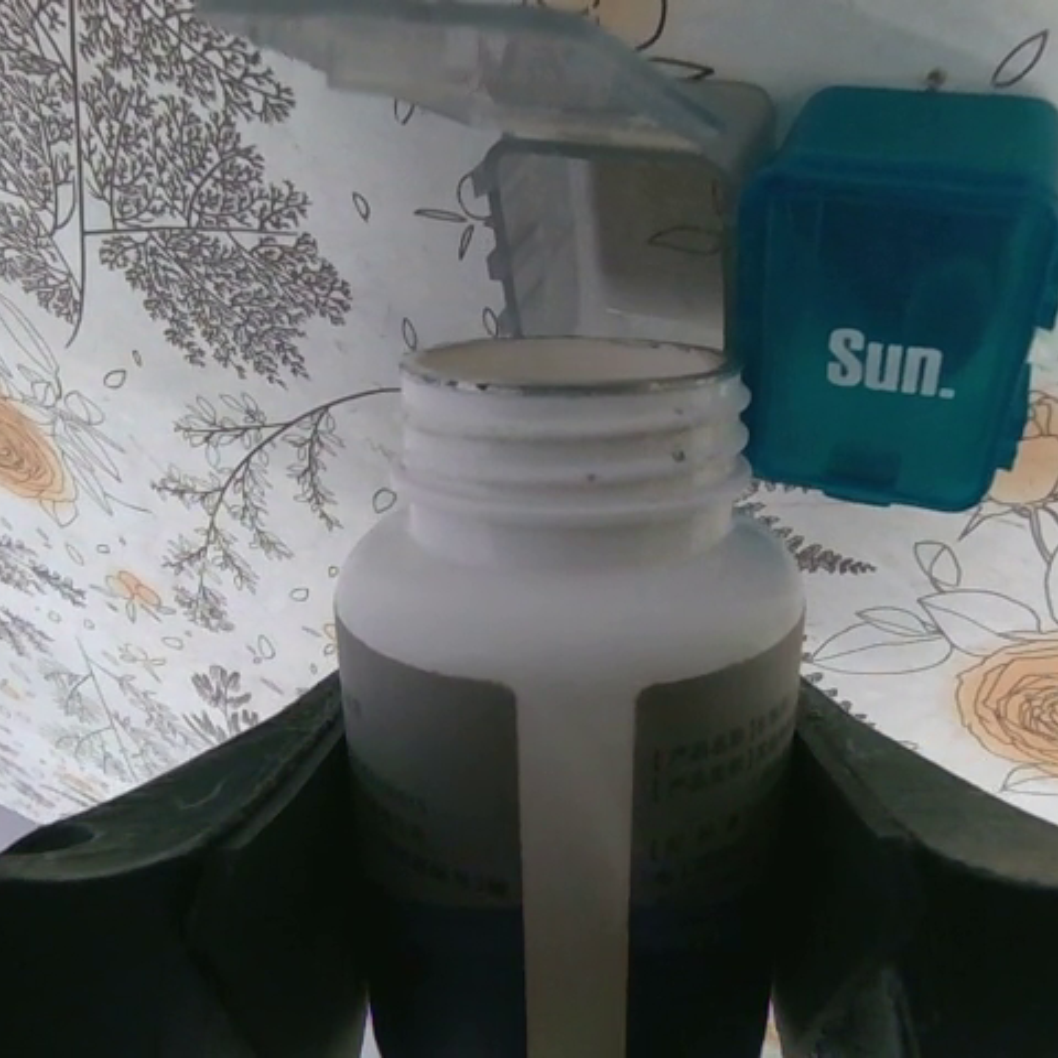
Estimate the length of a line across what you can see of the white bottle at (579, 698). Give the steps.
Physical span ≈ 4.4 cm
Edges: (344, 698), (794, 698)
Apparent span = 794 - 344 = 450 px
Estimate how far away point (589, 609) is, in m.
0.082
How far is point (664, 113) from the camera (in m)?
0.106
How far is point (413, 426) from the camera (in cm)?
8.6
